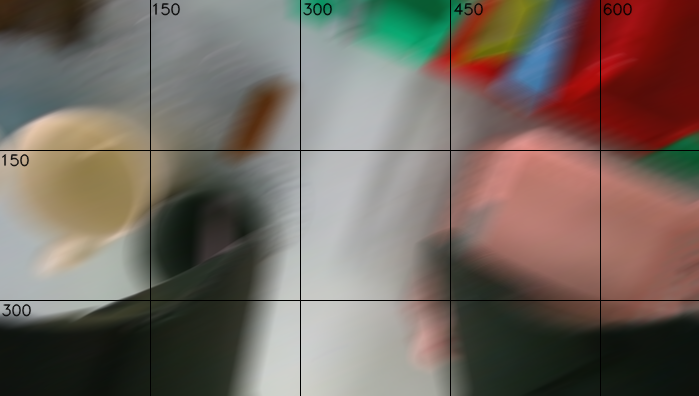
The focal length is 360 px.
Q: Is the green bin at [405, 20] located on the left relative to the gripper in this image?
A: No
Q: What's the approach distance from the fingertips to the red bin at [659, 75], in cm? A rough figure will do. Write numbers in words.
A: Twenty-four centimetres
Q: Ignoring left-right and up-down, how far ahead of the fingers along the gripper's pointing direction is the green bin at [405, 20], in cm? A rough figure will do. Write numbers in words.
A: Twenty-one centimetres
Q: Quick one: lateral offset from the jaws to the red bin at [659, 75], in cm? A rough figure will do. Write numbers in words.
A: Right by thirty-one centimetres
